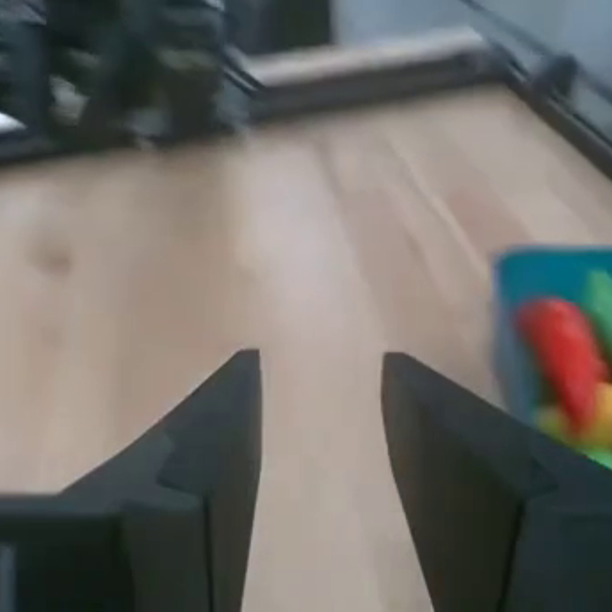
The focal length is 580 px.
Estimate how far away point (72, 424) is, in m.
0.373
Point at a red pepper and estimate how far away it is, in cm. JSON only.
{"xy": [555, 328], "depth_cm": 30.2}
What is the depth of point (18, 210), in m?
0.581
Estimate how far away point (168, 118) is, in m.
0.637
